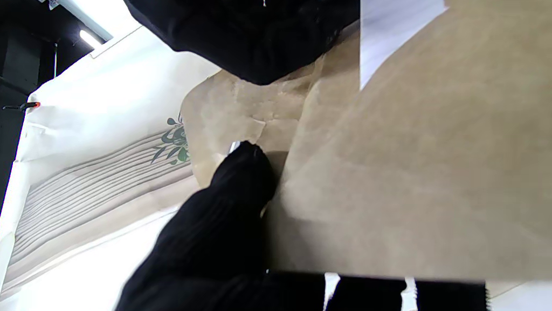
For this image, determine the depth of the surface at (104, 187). Roughly 0.713 m.
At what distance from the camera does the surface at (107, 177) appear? Roughly 0.736 m.
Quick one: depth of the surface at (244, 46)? Roughly 0.117 m.
